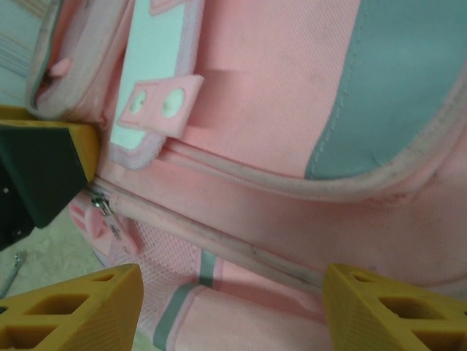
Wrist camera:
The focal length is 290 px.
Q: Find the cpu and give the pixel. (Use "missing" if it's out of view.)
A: missing
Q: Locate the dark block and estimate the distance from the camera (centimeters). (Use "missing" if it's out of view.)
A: x=36, y=172, 13 centimeters
